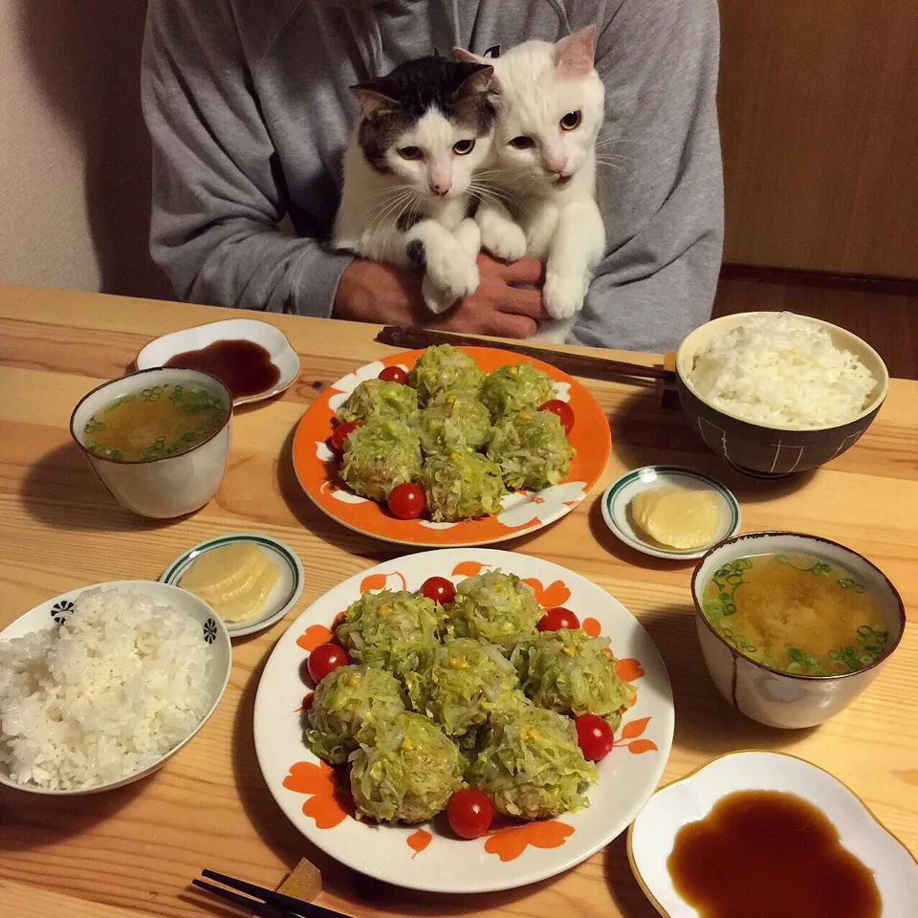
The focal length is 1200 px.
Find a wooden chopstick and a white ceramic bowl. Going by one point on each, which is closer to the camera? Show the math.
Wooden chopstick: at (528, 351), depth ≈ 87.8 cm
White ceramic bowl: at (775, 684), depth ≈ 59.9 cm
Compare the depths: 59.9 < 87.8
Closer: white ceramic bowl
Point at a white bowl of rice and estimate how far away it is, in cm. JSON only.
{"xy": [777, 390], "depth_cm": 73.2}
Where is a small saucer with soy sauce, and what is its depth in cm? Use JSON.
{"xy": [230, 357], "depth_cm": 89.6}
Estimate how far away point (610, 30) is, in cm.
101.6
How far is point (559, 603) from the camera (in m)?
0.68
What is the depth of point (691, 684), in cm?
65.7
